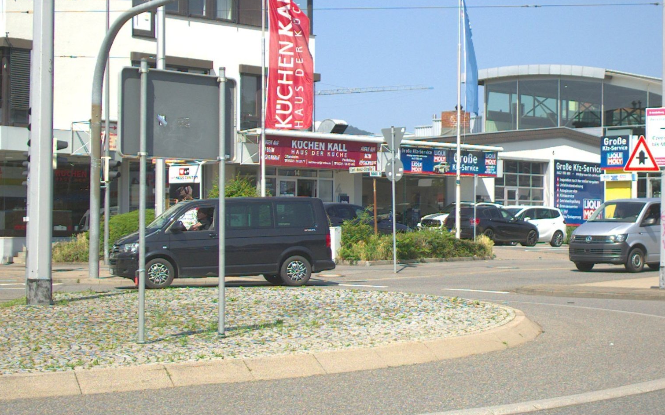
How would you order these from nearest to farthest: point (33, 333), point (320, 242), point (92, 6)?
1. point (33, 333)
2. point (320, 242)
3. point (92, 6)

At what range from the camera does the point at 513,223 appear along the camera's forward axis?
53493mm

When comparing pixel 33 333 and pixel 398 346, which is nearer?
pixel 398 346

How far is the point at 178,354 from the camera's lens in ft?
44.0

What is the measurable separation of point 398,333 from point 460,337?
71 cm

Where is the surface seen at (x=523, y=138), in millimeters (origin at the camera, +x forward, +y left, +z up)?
(66835, -8493, 3028)

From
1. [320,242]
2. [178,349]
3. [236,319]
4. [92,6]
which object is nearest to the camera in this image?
[178,349]

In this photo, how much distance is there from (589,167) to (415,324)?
54.6 m

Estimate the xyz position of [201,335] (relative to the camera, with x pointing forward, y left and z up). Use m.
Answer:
(15.88, 1.38, -1.34)

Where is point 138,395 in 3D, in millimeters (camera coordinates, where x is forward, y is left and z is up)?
(11794, 1514, -1461)

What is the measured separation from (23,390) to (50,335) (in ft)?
14.9

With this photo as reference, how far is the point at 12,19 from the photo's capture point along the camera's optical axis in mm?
48960

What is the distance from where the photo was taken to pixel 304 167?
192ft

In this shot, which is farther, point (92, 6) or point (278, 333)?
point (92, 6)

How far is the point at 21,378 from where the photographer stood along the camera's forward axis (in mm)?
11777

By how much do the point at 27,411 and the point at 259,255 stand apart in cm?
2147

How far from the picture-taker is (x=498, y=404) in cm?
1138

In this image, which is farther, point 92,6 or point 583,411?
point 92,6

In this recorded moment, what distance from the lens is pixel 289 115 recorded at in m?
43.0

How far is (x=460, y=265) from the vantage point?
129 ft

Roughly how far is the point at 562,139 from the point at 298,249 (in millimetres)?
38140

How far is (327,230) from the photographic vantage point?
32.9 metres

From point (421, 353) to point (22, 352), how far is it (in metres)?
3.72
